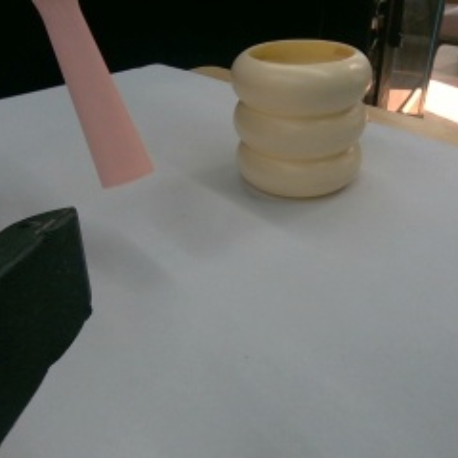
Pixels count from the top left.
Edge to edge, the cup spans 98mm.
